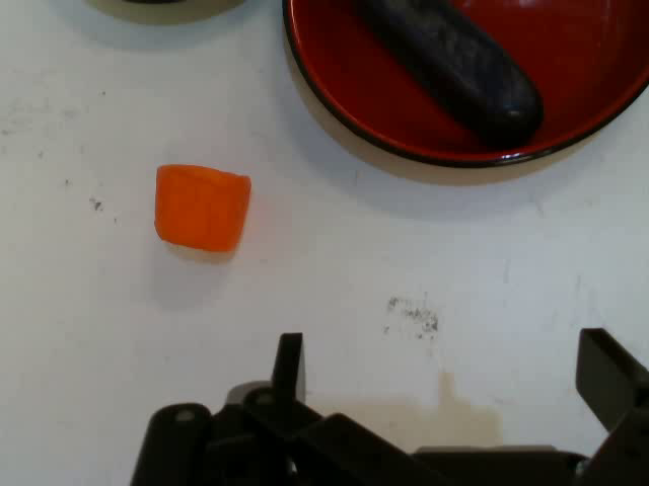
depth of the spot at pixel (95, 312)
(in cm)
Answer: 43.2 cm.
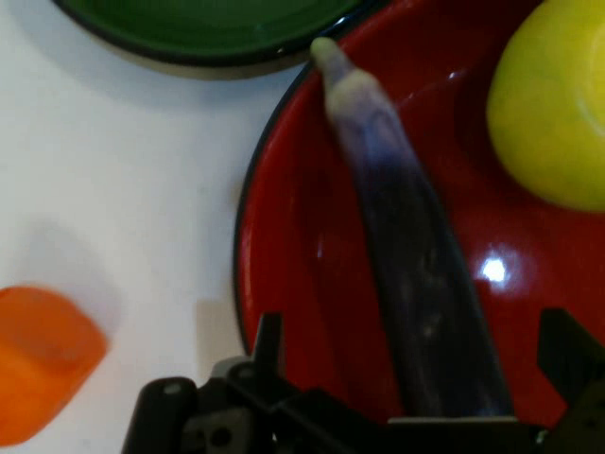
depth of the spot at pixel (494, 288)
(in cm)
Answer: 25.9 cm.
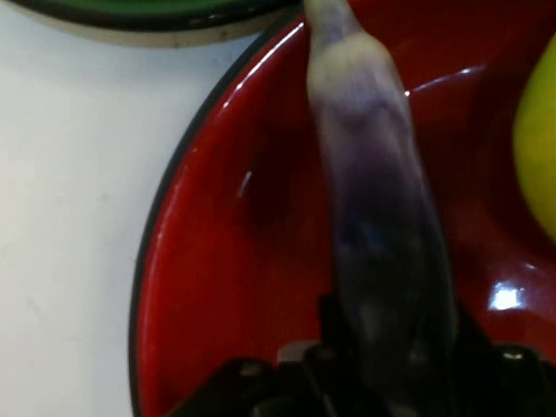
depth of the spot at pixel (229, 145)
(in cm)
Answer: 19.9 cm.
